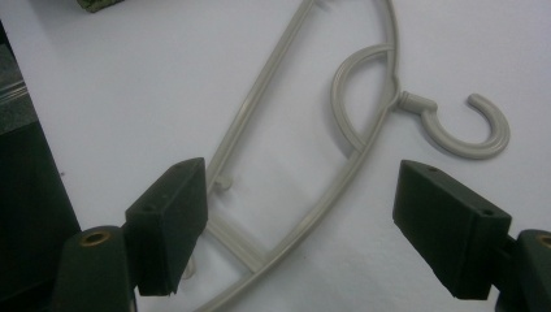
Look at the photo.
Checking: how far is point column 537, row 69 from my camera right now, in m? Use a full sentence.
Seen from the camera, point column 537, row 69 lies at a depth of 0.242 meters.

From the camera's viewpoint, is point column 24, row 147 closer in than point column 471, row 81? (yes/no)
No.

Okay, point column 320, row 219 versus point column 451, row 180: which one's closer to the camera? Use a full sentence.
Checking point column 320, row 219 against point column 451, row 180, the one with less depth is point column 451, row 180.

Is point column 267, row 286 in excess of 0.26 meters from the lens? (yes/no)
No.

In this picture, how far from the camera is point column 298, row 160, in m? Use a full sentence.
In this image, the depth of point column 298, row 160 is roughly 0.202 meters.

